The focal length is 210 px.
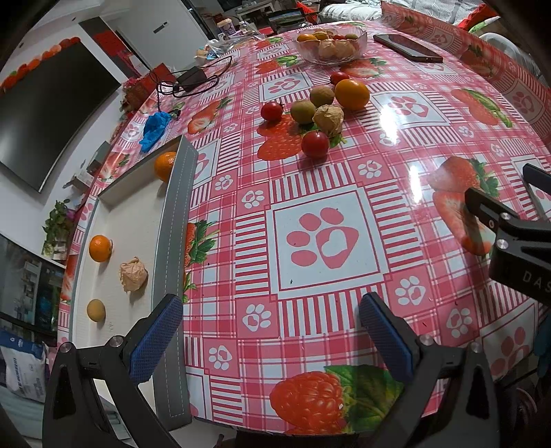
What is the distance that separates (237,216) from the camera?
168mm

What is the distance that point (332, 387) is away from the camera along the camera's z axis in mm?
93

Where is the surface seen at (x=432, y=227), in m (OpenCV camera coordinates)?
(0.104, -0.005, 0.107)

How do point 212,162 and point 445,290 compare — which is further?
point 212,162

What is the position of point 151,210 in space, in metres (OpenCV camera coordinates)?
(-0.141, -0.029, 0.222)

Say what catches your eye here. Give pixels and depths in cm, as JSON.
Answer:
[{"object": "papery husk fruit", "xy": [328, 119], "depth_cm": 15.3}]

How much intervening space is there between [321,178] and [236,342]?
5.22 inches

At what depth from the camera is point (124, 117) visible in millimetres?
1800

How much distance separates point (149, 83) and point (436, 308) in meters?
2.75

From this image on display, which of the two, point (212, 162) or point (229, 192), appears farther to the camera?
point (212, 162)

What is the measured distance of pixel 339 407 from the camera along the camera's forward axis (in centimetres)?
8.5

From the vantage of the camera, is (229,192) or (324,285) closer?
(324,285)

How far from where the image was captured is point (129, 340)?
6.3 centimetres

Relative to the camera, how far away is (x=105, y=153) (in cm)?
142.7

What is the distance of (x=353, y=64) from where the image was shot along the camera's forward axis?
219mm

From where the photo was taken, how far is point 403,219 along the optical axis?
118 mm

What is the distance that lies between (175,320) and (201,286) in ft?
0.18

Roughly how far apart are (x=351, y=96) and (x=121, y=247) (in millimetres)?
308
